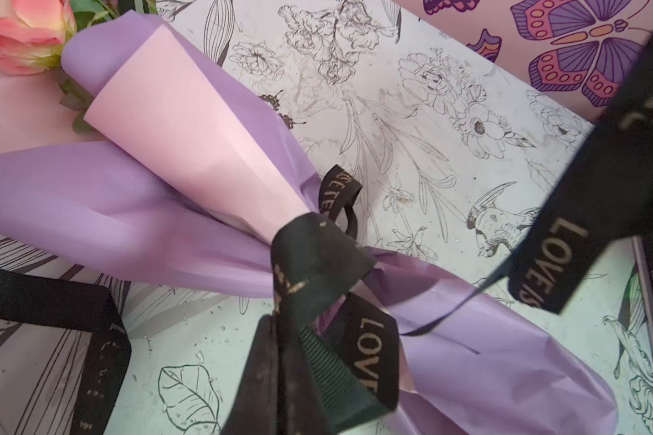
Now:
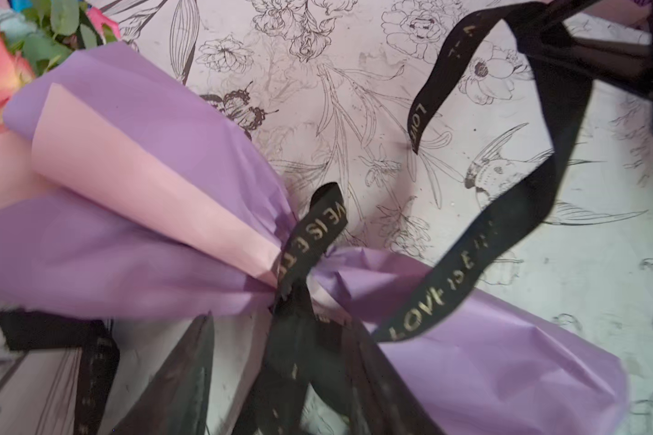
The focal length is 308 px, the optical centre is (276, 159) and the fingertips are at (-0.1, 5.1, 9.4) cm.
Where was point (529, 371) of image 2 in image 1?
[541, 378]
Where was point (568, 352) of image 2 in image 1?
[576, 362]
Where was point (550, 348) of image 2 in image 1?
[561, 358]
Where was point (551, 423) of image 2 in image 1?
[562, 425]
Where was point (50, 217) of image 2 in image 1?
[90, 165]
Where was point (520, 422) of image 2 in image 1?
[535, 423]
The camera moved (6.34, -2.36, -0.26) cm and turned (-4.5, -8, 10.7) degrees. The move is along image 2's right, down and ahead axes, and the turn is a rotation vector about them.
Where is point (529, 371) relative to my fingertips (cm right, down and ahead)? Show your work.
Same point in image 1: (541, 378)
Lens distortion: small
Without the rotation = (541, 378) rotated by (4.5, 8, -10.7) degrees = (650, 312)
Shift in x = 650 − 529 = 121 px
Pixels from centre = 650 − 276 = 374 px
Depth = (focal length × move right − pixels from centre × move ahead) / shift = (308 × 6.34 − 374 × (-0.26)) / 121 = (1952.72 − (-97.24)) / 121 = 2049.96 / 121 = 16.9 cm
Right of the camera ≈ 14.0 cm
Down from the camera ≈ 10.9 cm
From the fingertips = (right, down, depth) − fingertips = (14.0, 10.9, 16.9) − (-0.1, 5.1, 9.4) = (14.1, 5.8, 7.5) cm
If I closed now, would that point be between the fingertips? no
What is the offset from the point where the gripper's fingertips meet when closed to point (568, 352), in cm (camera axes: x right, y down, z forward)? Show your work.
Same point in image 1: (576, 362)
Lens distortion: small
Without the rotation = (576, 362) rotated by (4.5, 8, -10.7) degrees = (694, 291)
Shift in x = 694 − 568 = 126 px
Pixels from centre = 694 − 276 = 418 px
Depth = (focal length × move right − pixels from centre × move ahead) / shift = (308 × 6.34 − 418 × (-0.26)) / 126 = (1952.72 − (-108.68)) / 126 = 2061.4 / 126 = 16.4 cm
Right of the camera ≈ 15.6 cm
Down from the camera ≈ 9.7 cm
From the fingertips = (right, down, depth) − fingertips = (15.6, 9.7, 16.4) − (-0.1, 5.1, 9.4) = (15.7, 4.6, 7.0) cm
If I closed now, would that point be between the fingertips? no
